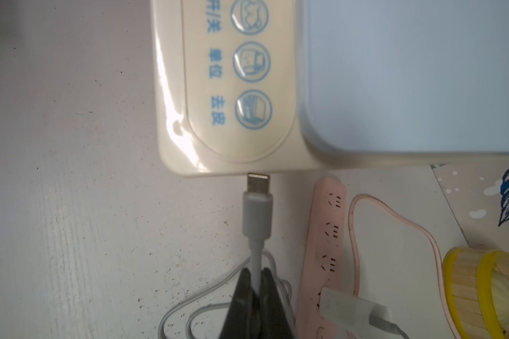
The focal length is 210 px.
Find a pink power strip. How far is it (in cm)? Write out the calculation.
Position in the image: (323, 257)
Endpoints: (304, 261), (342, 265)
Span in pixels = √((342 − 304)² + (265 − 261)²) = 38 px
Actual span ≈ 5.1 cm
Depth = focal length × actual span / span in pixels = 210 × 5.1 / 38 = 28.2 cm
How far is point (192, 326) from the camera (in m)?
0.231
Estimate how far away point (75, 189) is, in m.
0.228
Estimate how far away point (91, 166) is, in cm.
23.9
